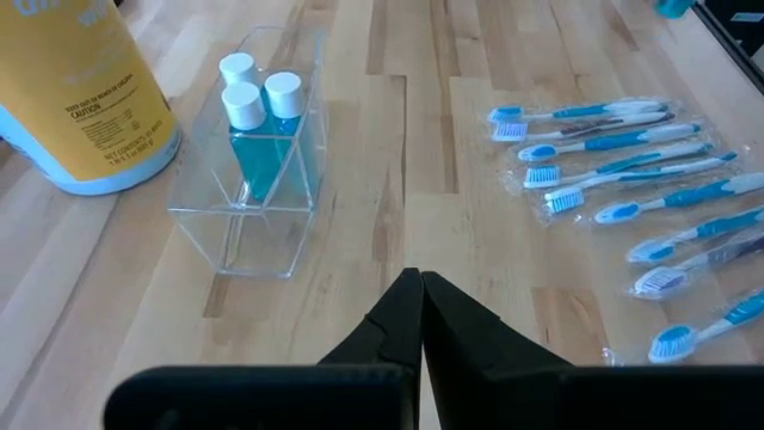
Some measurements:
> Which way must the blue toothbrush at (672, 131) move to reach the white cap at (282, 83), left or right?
Left
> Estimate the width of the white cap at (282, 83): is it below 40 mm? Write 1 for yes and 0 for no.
1
